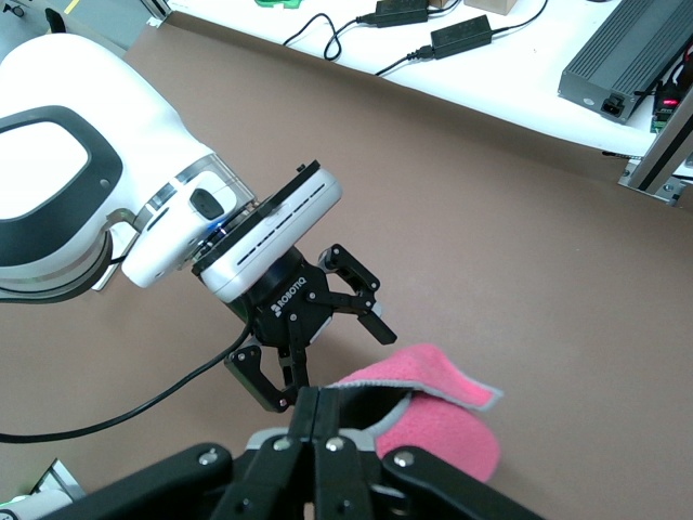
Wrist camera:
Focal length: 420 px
Work out how far the point at (654,53) is from the camera's viewpoint. (in centimetres) Just the number. 63.5
Check whether the distance from the camera to the point at (74,418) exceeds 200cm. Reply YES or NO. NO.
Give me the depth of the point at (35,191). (in centimetres) Just the number. 27.2
The point at (232,64): how much farther than the point at (484,406)? (in centimetres) Just the number. 74.1
How far into the scene is the point at (59,307), counting from the camera? (in centimetres) Just the number. 87.1
